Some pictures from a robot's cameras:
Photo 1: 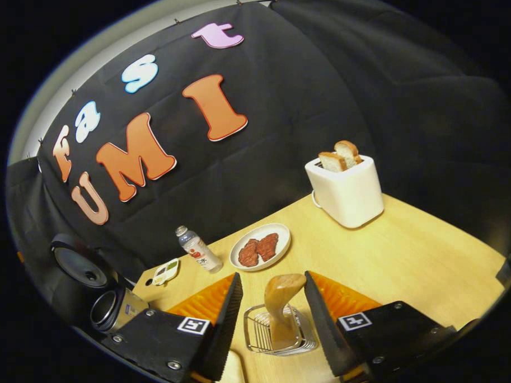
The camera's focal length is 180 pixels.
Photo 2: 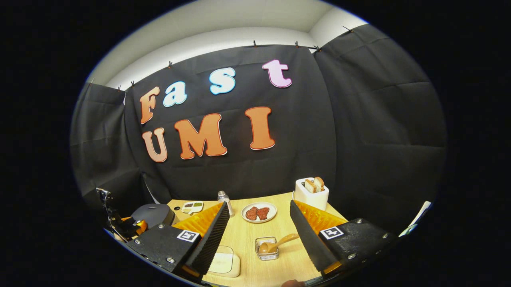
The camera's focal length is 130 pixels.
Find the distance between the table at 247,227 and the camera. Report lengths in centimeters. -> 50.5
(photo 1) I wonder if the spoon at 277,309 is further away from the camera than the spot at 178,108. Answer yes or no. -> no
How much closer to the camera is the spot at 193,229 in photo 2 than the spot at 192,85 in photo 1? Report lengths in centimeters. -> 48.3
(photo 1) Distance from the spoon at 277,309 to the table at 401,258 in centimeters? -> 25.9
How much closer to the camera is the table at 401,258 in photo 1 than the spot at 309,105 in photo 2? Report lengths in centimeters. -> 58.4
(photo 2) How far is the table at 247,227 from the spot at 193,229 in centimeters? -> 56.7
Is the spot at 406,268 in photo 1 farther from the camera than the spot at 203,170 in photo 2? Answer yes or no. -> no
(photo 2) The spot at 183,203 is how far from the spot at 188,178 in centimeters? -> 23.8
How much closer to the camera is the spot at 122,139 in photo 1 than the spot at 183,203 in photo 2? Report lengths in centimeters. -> 18.6
